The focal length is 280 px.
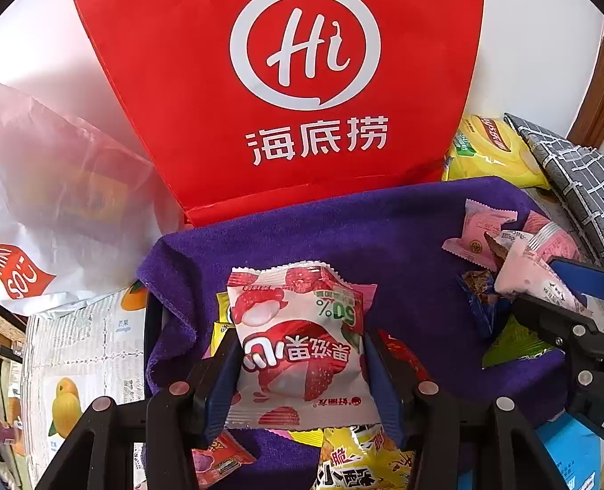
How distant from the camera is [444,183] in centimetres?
21.5

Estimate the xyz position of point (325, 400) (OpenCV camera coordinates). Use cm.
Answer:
(0.9, 5.8, 9.1)

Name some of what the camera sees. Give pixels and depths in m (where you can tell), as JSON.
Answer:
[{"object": "white plastic bag", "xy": [39, 206]}, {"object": "red-and-white strawberry snack packet", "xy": [297, 339], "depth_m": 0.098}, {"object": "purple cloth", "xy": [351, 232], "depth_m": 0.226}, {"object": "tall red paper bag", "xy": [288, 80], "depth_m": 0.138}]

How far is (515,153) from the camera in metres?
0.239

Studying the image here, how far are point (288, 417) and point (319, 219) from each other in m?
0.157

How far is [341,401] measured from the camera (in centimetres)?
9.2

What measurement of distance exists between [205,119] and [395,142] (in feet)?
0.425

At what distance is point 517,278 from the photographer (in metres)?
0.115

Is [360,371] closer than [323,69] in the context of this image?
Yes

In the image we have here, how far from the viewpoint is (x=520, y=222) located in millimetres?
192

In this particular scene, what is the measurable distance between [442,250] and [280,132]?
15.8cm

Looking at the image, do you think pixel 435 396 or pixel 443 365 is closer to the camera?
pixel 435 396

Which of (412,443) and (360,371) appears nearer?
(412,443)

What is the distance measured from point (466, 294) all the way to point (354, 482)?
15.1cm

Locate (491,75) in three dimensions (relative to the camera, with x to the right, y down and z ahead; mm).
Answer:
(241, -225, 239)

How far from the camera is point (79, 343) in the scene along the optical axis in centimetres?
19.5

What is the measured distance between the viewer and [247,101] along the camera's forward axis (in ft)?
0.476

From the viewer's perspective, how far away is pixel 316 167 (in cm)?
19.3
